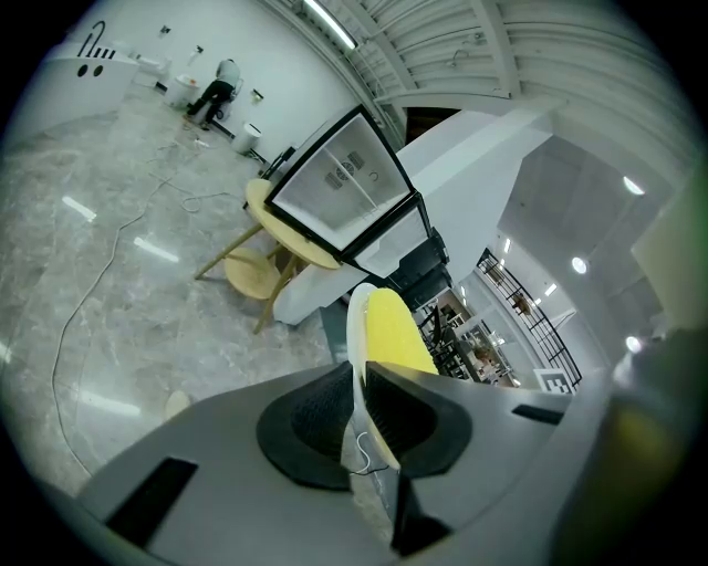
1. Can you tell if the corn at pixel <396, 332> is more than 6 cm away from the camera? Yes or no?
yes
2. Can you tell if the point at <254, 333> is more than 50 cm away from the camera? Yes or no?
yes
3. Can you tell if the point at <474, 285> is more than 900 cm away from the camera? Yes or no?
no
